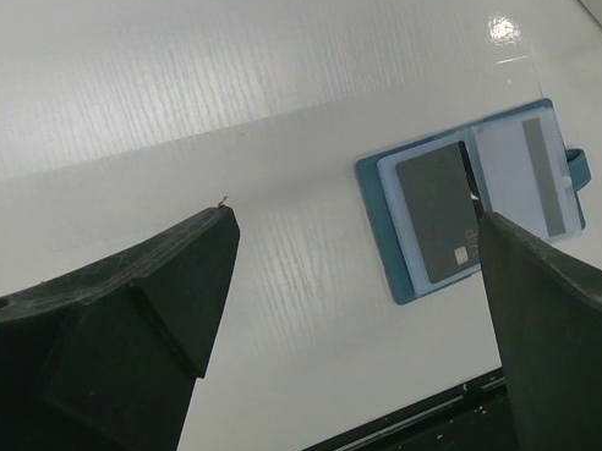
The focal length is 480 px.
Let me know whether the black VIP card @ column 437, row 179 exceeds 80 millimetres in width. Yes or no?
no
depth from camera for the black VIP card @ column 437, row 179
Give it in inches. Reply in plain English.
From the viewpoint of this photo, the black VIP card @ column 437, row 179 is 12.7 inches away.
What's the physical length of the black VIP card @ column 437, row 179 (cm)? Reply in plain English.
In the real world, the longest dimension of the black VIP card @ column 437, row 179 is about 8.4 centimetres.
